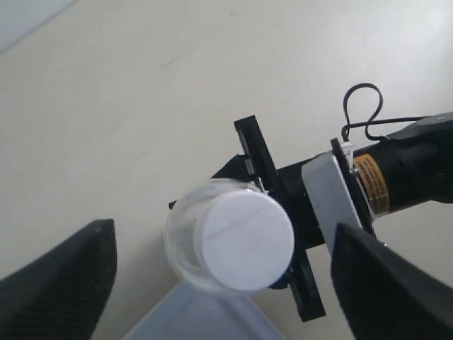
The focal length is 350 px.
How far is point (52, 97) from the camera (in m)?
0.39
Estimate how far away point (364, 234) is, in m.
0.11
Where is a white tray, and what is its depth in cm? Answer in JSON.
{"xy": [191, 314], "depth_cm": 33.5}
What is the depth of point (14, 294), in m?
0.07
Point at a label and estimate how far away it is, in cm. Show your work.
Position in the image: (371, 177)
Edges: (363, 155), (385, 214)
Span in pixels = sqrt((385 - 363)^2 + (214 - 155)^2) = 63 px
Physical span ≈ 4.5 cm
Depth = focal length * physical span / span in pixels = 350 * 4.5 / 63 = 25.0 cm
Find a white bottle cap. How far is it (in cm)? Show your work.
Position in the image: (243, 235)
Edges: (213, 278), (276, 203)
Span in pixels = sqrt((276 - 213)^2 + (278 - 203)^2) = 98 px
Physical span ≈ 3.7 cm
Depth = focal length * physical span / span in pixels = 350 * 3.7 / 98 = 13.2 cm
